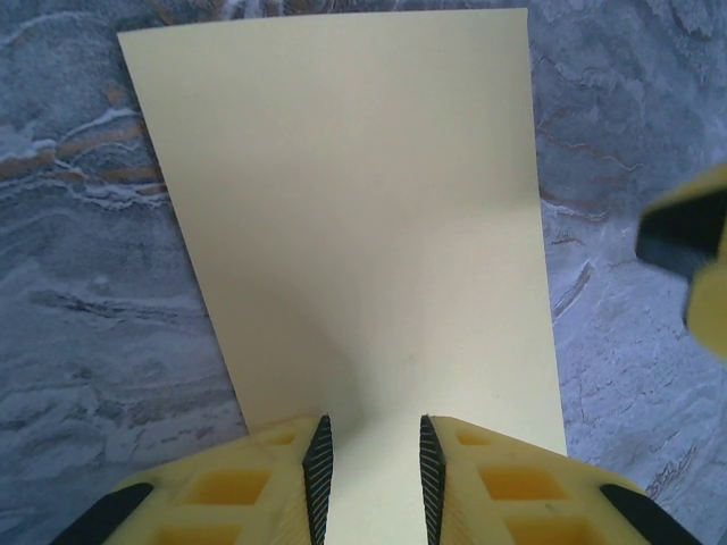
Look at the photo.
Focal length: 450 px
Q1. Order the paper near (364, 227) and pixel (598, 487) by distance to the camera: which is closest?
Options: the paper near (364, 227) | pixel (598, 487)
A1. pixel (598, 487)

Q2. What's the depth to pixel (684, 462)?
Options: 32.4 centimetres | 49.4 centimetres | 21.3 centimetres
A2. 21.3 centimetres

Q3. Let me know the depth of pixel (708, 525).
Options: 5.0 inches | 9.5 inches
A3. 9.5 inches

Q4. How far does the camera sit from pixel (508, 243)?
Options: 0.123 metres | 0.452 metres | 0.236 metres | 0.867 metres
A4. 0.123 metres

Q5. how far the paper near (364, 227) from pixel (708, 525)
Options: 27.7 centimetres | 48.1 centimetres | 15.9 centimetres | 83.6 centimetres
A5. 27.7 centimetres

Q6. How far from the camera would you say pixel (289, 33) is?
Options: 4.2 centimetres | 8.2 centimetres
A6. 8.2 centimetres

